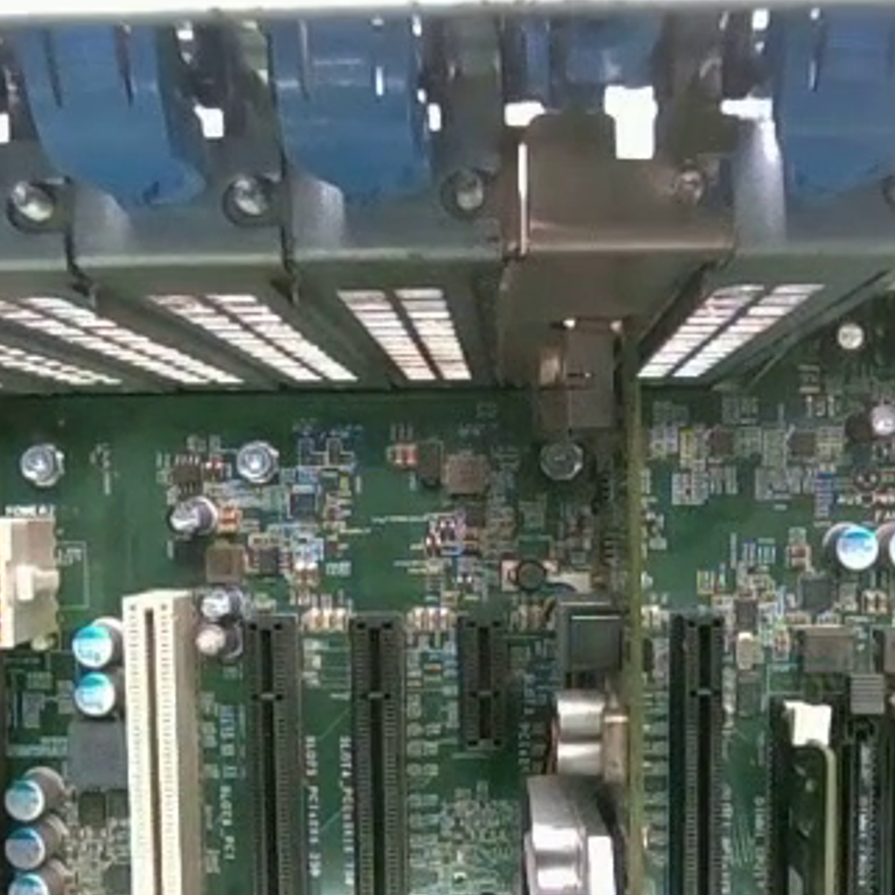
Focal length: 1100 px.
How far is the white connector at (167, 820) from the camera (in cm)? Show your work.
Physical span ≈ 1.4 cm
Edge pixels: (130, 821), (203, 820)
Span in pixels = sqrt((203 - 130)^2 + (821 - 820)^2) = 73 px
Depth = focal length * physical span / span in pixels = 1100 * 1.4 / 73 = 21.1 cm
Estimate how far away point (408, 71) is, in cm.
9.1
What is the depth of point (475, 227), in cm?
10.3
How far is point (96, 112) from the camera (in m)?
0.089
